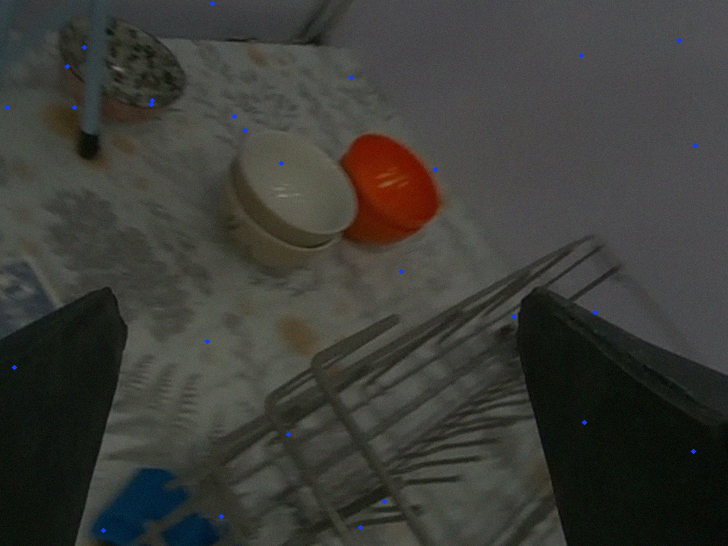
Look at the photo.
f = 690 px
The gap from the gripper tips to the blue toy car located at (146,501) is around 33cm.
